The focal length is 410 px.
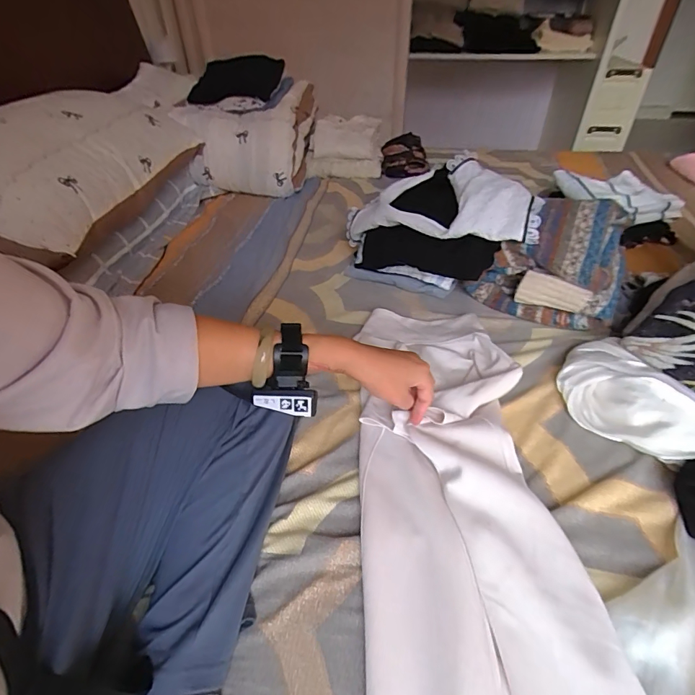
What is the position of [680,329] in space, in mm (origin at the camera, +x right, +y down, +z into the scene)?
(451, -24, 562)

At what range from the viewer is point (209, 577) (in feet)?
1.338

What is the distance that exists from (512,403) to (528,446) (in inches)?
2.80

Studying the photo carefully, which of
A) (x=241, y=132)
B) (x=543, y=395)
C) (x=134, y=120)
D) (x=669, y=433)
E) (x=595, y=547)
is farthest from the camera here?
(x=241, y=132)

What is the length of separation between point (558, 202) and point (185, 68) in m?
1.833

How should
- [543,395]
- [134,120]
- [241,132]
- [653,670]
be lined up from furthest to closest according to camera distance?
[241,132], [134,120], [543,395], [653,670]

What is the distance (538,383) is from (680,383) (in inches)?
6.60

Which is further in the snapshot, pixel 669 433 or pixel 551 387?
pixel 551 387

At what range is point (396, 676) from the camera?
36.3 cm

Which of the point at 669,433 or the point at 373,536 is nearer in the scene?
the point at 373,536

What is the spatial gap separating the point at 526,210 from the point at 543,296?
0.151m

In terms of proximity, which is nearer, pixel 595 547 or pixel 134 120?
pixel 595 547

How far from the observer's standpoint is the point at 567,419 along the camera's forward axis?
57.9 cm

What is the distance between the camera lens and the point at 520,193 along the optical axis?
2.386ft

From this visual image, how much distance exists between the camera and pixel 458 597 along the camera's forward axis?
1.284 feet

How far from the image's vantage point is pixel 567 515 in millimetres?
469

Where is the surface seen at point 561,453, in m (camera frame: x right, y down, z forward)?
(0.279, 0.138, 0.542)

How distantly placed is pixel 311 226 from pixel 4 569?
96.7 centimetres

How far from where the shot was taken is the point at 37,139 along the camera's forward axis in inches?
31.19

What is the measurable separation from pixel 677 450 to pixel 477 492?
10.08 inches

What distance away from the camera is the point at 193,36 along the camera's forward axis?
1.714 metres

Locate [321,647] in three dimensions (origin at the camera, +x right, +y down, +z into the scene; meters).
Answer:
(-0.024, 0.280, 0.388)

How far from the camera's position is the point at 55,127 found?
858 millimetres
